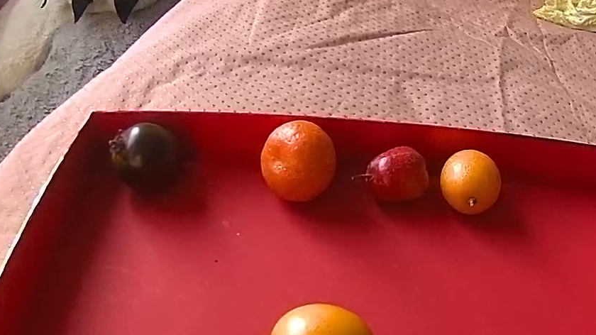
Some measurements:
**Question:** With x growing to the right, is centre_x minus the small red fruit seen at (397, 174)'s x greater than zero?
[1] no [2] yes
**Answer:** [1]

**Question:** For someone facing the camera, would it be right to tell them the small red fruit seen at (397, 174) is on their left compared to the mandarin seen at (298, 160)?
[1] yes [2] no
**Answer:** [1]

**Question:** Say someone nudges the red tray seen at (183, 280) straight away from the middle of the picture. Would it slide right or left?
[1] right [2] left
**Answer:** [2]

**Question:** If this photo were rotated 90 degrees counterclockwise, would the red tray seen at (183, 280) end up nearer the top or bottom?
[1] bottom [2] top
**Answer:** [1]

